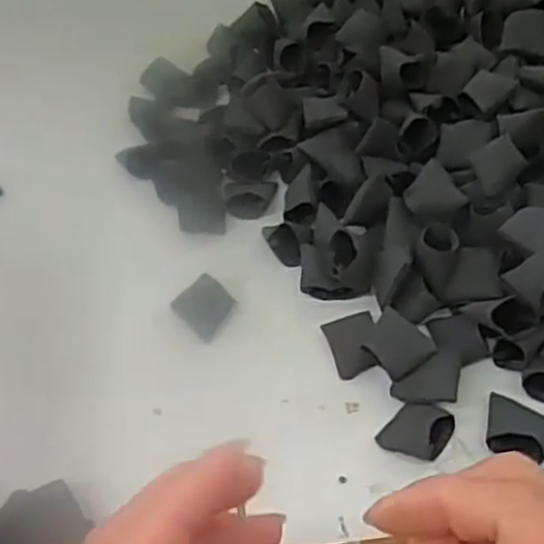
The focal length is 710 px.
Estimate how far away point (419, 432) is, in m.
0.42
